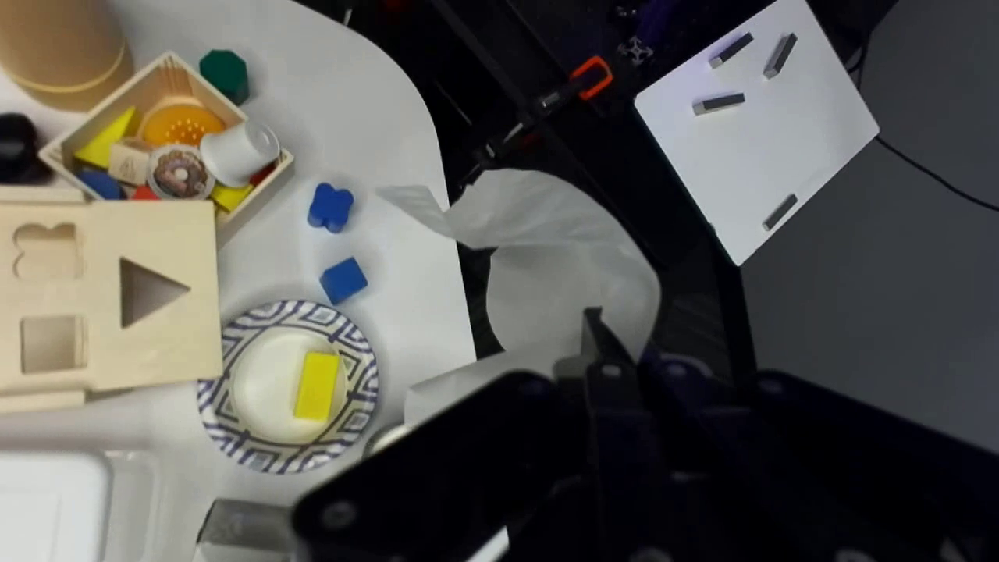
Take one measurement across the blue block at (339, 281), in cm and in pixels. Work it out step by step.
Physical span ≈ 4.0 cm
Edge pixels: (324, 291), (361, 270)
Span in pixels = sqrt((361 - 324)^2 + (291 - 270)^2) = 43 px
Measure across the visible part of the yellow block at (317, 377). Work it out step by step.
Physical span ≈ 6.1 cm
Edge pixels: (311, 419), (322, 353)
Span in pixels = sqrt((322 - 311)^2 + (419 - 353)^2) = 67 px
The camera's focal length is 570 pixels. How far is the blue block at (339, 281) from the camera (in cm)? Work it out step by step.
Depth = focal length * physical span / span in pixels = 570 * 4.0 / 43 = 53.0 cm
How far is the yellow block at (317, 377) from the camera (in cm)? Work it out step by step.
Depth = focal length * physical span / span in pixels = 570 * 6.1 / 67 = 51.9 cm
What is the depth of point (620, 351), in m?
0.139
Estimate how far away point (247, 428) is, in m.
0.521
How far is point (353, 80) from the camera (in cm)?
60.1
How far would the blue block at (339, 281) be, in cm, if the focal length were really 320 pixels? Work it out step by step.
Depth = focal length * physical span / span in pixels = 320 * 4.0 / 43 = 29.8 cm
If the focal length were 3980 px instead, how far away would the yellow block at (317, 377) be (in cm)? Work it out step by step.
Depth = focal length * physical span / span in pixels = 3980 * 6.1 / 67 = 362.4 cm
